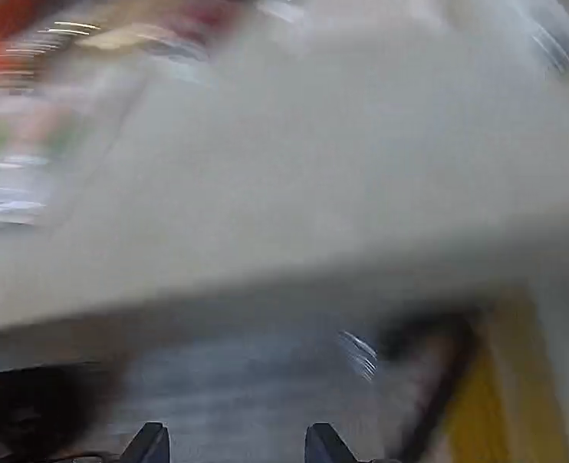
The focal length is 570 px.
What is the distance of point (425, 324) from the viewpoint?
25.5 centimetres

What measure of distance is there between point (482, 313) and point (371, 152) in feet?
0.403

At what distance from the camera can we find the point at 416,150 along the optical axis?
0.511 ft

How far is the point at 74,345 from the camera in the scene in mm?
166

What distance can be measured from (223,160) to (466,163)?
0.076 meters

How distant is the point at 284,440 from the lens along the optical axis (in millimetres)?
239

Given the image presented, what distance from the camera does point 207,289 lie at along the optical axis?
5.80 inches

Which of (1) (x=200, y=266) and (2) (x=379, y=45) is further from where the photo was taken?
(2) (x=379, y=45)

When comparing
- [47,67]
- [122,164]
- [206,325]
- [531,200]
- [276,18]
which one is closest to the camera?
[531,200]

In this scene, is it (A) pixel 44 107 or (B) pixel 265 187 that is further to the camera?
(A) pixel 44 107

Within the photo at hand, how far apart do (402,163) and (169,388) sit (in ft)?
0.591

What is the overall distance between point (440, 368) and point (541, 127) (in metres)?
0.128

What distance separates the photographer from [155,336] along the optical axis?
6.36 inches

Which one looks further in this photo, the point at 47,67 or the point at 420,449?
the point at 47,67

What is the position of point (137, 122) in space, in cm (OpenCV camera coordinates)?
(-5.7, -4.4, 21.8)

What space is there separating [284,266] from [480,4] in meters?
0.139

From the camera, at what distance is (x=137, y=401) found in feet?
0.903

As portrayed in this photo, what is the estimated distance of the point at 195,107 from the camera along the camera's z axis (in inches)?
8.27

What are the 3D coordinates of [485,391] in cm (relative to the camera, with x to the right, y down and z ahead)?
(8.6, 6.5, 22.5)

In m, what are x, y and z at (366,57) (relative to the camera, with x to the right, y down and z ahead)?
(0.030, -0.062, 0.197)

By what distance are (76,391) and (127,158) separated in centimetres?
15.6

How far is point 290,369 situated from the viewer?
0.862 ft

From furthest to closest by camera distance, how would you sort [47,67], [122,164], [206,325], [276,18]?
[47,67], [276,18], [122,164], [206,325]
